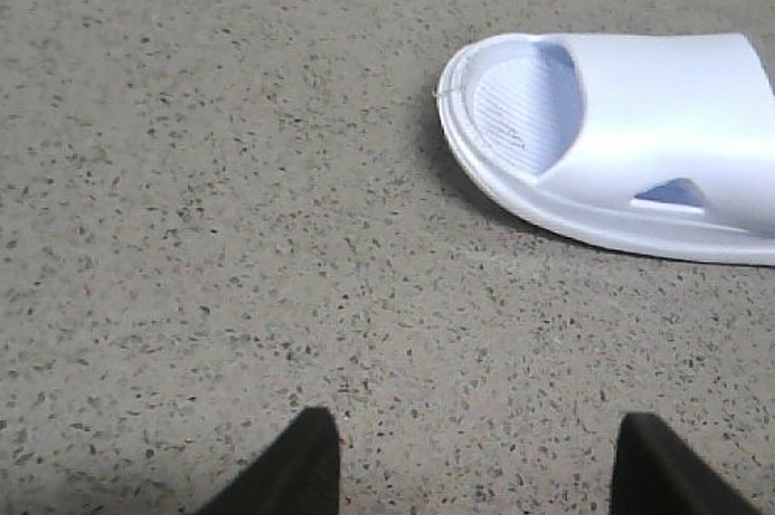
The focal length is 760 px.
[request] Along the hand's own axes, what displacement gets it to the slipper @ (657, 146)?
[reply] It needs 64 millimeters right, 10 millimeters up and 167 millimeters forward.
